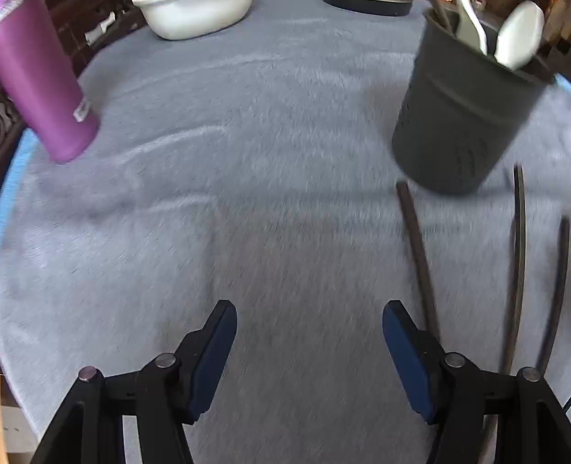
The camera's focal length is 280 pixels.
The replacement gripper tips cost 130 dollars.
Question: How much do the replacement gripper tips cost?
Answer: 130 dollars

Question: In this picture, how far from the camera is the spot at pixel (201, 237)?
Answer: 16.0 cm.

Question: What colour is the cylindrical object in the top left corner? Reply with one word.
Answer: Purple

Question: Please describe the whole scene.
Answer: A table with a grey surface is seen from above, with a few containers along its far side and a mostly bare middle. Some slender items lie on the right, and patches of light fall across the surface. Black gripper fingers with blue-grey tips reach in from the bottom edge.

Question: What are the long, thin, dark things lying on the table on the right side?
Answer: Thin dark sticks

